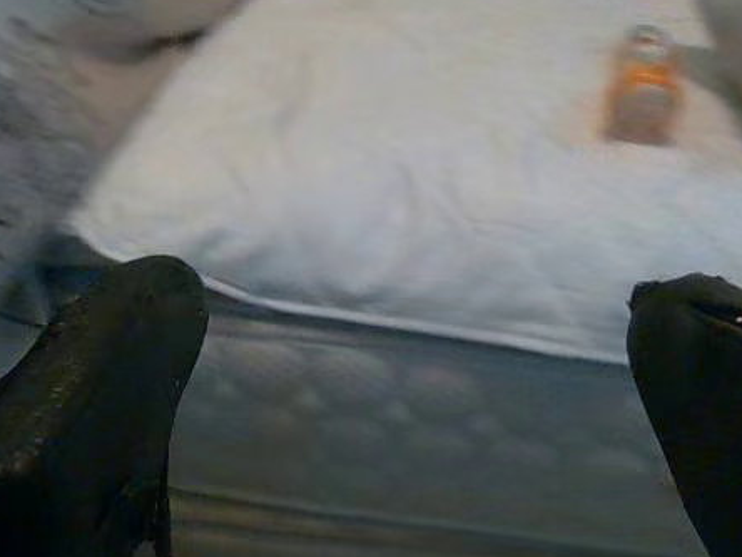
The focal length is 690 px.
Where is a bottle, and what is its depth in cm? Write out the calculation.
Location: (642, 91)
Edge pixels: (613, 79), (680, 92)
Size in pixels = sqrt((680 - 613)**2 + (92 - 79)**2) = 68 px
Physical size ~ 5.3 cm
Distance = focal length * physical size / size in pixels = 690 * 5.3 / 68 = 53.8 cm
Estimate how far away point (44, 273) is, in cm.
52.8
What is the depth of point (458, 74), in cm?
67.6
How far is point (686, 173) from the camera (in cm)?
53.9
